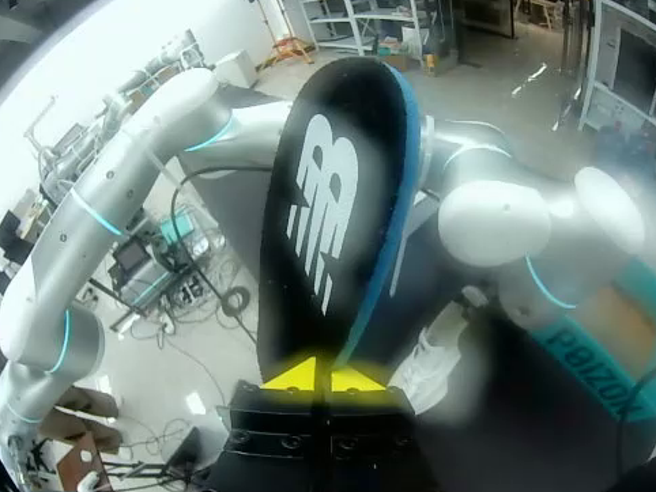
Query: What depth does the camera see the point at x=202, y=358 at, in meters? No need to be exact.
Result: About 1.55 meters from the camera.
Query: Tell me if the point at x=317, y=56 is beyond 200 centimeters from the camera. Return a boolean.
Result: True
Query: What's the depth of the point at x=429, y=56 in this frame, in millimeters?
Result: It's roughly 2694 millimeters from the lens.
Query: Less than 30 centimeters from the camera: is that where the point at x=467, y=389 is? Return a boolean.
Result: False
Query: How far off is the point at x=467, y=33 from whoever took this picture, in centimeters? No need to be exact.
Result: 373 centimeters from the camera.
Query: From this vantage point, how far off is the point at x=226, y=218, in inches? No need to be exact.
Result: Depth: 40 inches.
